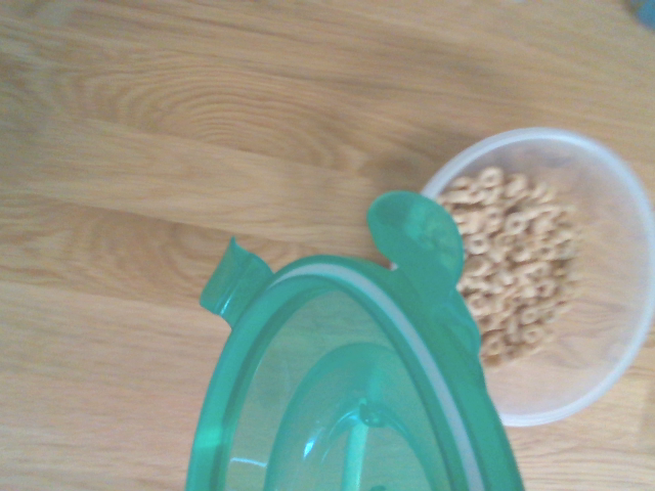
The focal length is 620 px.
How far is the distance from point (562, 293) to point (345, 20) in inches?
9.06

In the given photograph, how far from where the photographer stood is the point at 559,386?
1.401 ft

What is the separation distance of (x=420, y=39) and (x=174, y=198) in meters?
0.193

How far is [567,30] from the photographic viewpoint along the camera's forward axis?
0.422 meters

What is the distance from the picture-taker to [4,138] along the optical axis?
1.232ft

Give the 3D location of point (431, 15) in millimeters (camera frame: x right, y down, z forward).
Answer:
(68, -150, 418)

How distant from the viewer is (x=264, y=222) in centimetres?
40.0

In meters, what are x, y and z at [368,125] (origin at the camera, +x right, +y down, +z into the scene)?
(0.026, -0.076, 0.412)

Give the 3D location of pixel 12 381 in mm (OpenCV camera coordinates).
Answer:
(-187, 84, 371)

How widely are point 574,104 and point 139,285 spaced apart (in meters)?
0.309

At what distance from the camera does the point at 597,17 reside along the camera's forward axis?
0.425 metres

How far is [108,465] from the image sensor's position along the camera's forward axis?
1.256 feet

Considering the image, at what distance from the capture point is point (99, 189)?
0.384 m

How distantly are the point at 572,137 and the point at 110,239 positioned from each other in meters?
0.287

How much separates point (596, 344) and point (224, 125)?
0.292 metres

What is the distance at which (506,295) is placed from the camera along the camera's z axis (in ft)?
1.335

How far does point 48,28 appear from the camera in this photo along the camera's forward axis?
0.386 metres

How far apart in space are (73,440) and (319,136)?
9.53 inches
